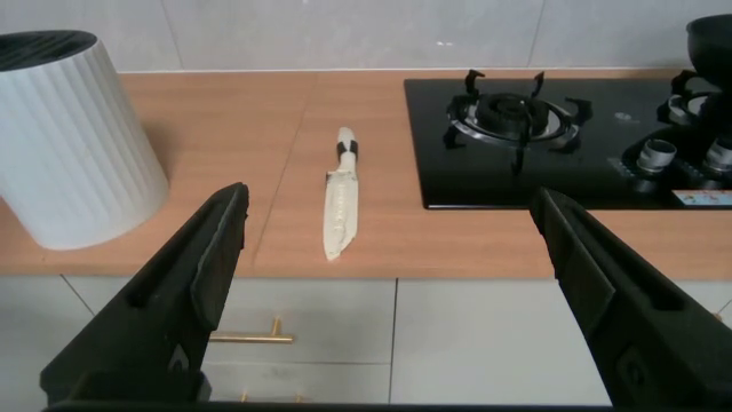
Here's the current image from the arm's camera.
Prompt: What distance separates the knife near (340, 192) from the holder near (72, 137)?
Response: About 28.0 centimeters.

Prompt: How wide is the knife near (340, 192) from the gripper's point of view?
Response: roughly 4.3 centimeters

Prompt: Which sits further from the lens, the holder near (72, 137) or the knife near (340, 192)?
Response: The knife sits farther back.

